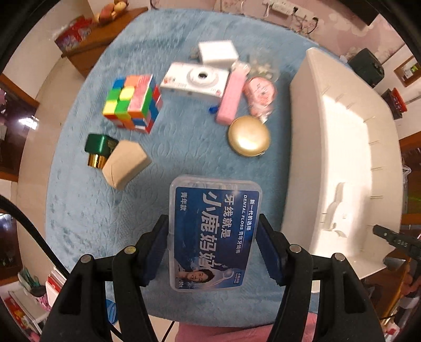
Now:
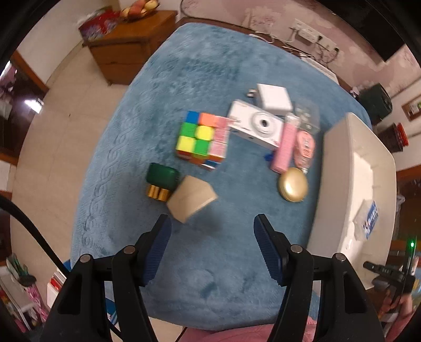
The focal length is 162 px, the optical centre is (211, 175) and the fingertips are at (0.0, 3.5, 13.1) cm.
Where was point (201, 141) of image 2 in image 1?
[123, 101]
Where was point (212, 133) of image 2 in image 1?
[134, 91]
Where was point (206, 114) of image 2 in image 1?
[131, 77]
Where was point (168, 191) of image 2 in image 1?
[103, 158]
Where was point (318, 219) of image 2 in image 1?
[293, 179]
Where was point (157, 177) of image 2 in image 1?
[92, 145]
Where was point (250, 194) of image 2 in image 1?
[194, 153]
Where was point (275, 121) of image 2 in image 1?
[218, 72]
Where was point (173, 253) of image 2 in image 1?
[116, 226]
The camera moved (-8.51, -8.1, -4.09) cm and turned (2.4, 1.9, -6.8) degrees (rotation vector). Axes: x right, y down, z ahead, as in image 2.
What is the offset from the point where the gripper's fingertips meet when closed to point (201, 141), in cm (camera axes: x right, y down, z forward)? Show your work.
Match in image 1: (123, 101)
Lens distortion: too large to triangulate
Depth by eye ≈ 18.3 cm
Right of the camera = (x - centre x) * depth / focal length = (201 - 211) * 18.3 / 162 = -1.1 cm
Down from the camera = (y - centre y) * depth / focal length = (141 - 175) * 18.3 / 162 = -3.8 cm
From the fingertips = (right, down, depth) - fingertips = (-1.1, -3.8, 18.3) - (0.0, 3.5, 13.1) = (-1.1, -7.3, 5.2) cm
Between the fingers? no
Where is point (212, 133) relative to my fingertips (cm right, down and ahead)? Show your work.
Match in image 1: (134, 91)
Lens distortion: too large to triangulate
Depth by eye ≈ 18.6 cm
Right of the camera = (x - centre x) * depth / focal length = (212 - 211) * 18.6 / 162 = 0.1 cm
Down from the camera = (y - centre y) * depth / focal length = (133 - 175) * 18.6 / 162 = -4.8 cm
From the fingertips = (right, down, depth) - fingertips = (0.1, -4.8, 18.6) - (0.0, 3.5, 13.1) = (0.1, -8.3, 5.5) cm
Between the fingers? no
